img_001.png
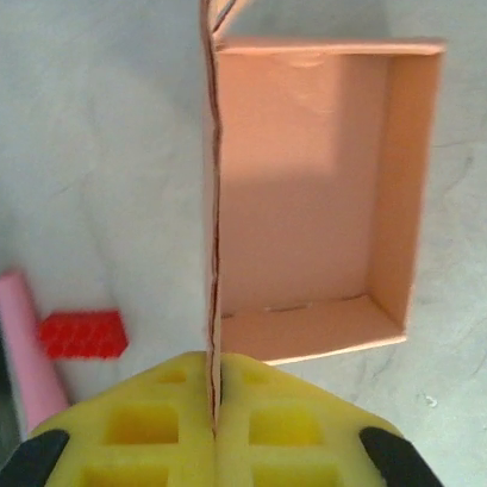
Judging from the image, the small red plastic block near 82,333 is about 0.067 m long.
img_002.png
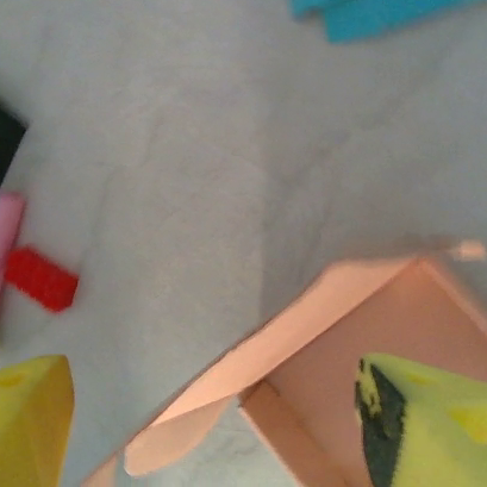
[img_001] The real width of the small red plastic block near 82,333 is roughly 0.035 m.
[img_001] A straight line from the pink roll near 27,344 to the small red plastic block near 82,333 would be 0.052 m long.
